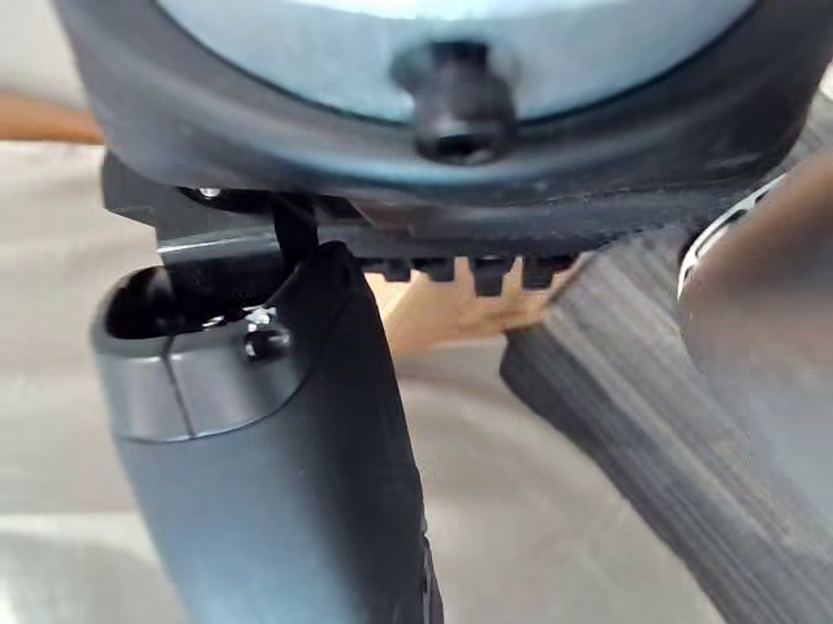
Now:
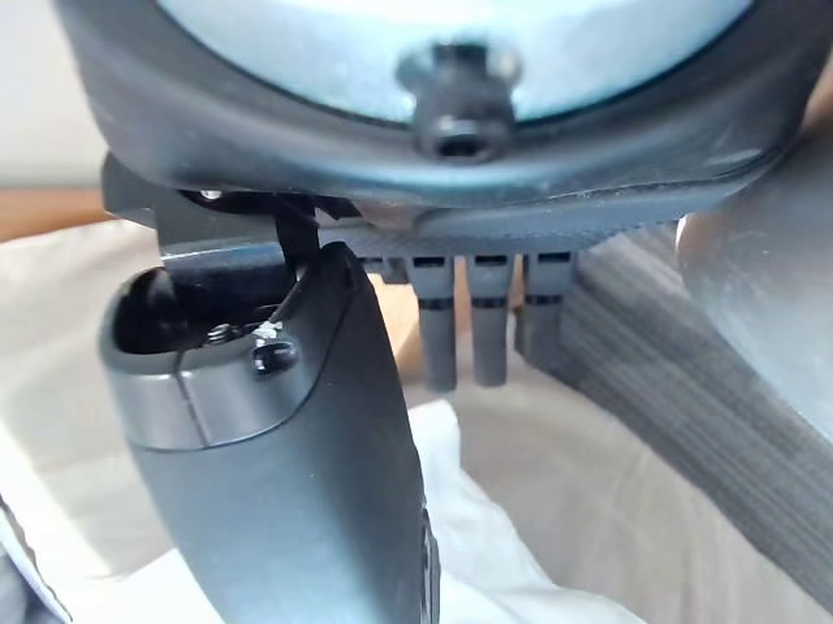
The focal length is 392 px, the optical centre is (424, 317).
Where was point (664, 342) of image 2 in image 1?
[655, 395]
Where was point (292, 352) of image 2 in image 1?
moved
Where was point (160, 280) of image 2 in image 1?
on the gripper
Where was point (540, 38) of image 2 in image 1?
moved
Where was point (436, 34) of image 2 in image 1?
moved
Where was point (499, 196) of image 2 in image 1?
on the gripper
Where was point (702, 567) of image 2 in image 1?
out of view
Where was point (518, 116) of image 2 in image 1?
moved
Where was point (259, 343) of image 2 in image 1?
moved
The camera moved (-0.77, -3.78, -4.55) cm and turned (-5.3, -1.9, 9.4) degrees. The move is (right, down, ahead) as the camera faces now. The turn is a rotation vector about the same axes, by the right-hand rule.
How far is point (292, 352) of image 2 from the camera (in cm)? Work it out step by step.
Match in image 1: it moved, so can't triangulate
Depth ≈ 5.1 cm
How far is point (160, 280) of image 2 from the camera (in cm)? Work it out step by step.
Match in image 1: it moves with the camera, so can't triangulate
Depth ≈ 6.1 cm
